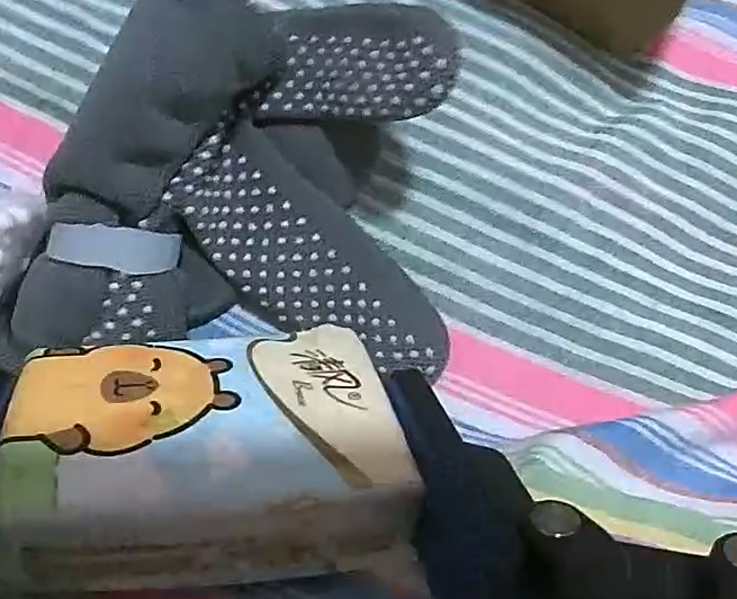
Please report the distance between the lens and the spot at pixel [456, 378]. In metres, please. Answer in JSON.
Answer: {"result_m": 0.14}
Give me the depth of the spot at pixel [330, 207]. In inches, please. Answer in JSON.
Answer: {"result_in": 5}
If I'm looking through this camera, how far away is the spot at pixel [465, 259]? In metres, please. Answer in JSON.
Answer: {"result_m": 0.15}
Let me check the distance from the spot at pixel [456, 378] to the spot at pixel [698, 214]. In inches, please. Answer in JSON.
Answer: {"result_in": 3}
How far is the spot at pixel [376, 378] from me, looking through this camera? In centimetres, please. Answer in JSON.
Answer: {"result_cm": 12}
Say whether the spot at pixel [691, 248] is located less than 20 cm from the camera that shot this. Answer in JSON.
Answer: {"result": true}
